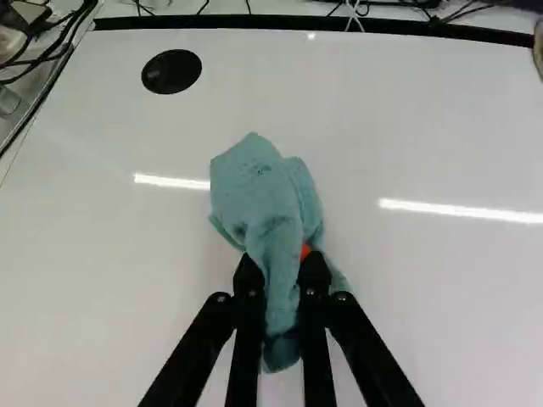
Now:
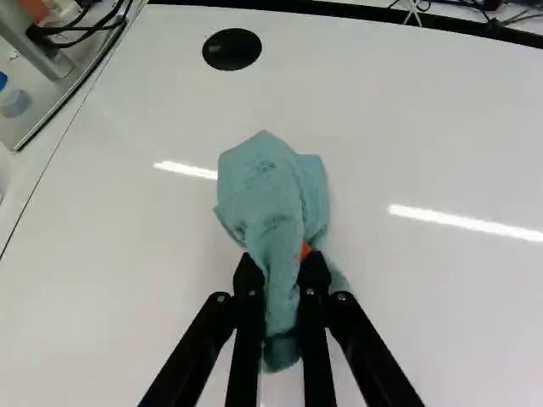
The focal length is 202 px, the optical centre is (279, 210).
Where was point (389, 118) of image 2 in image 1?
[329, 131]
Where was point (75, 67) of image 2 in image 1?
[22, 101]
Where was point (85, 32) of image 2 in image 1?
[28, 65]
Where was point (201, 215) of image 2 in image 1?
[140, 249]
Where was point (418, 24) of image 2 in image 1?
[361, 29]
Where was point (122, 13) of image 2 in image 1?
[67, 41]
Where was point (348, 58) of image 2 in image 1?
[288, 72]
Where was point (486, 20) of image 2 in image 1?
[428, 18]
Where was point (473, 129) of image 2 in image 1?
[414, 135]
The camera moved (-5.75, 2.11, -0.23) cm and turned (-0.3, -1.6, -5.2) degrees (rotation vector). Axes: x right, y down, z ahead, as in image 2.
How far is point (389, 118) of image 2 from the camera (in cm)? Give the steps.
In image 1: (329, 131)
Lens distortion: small
With the camera's turn undone = (329, 131) rotated by (0.3, 1.6, 5.2) degrees = (342, 134)
Shift in x = 342 - 389 = -47 px
Pixels from centre = 342 - 279 = 63 px
Depth = (focal length * move right - pixels from centre * move ahead) / shift = (202 * (-5.75) - 63 * (-0.23)) / (-47) = (-1161.5 - (-14.49)) / (-47) = -1147.01 / (-47) = 24.4 cm
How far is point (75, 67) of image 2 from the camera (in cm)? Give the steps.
In image 1: (22, 101)
Lens distortion: too large to triangulate
Depth: about 33.4 cm
